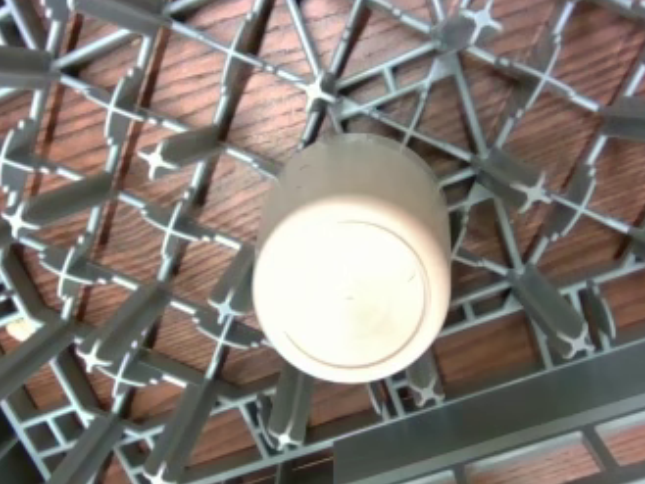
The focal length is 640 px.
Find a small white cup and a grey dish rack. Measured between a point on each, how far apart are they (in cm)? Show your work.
Small white cup: pixel (347, 261), depth ~ 17.5 cm
Grey dish rack: pixel (620, 379), depth ~ 26.6 cm
Difference across the image ~ 12.7 cm
Depth difference = 26.6 - 17.5 = 9.1 cm
Distance = sqrt(difference across the image**2 + depth difference**2) = sqrt(12.7**2 + 9.1**2) = 15.6 cm
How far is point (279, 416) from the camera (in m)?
0.23
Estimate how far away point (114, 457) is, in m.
0.34
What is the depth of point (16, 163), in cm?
26.1
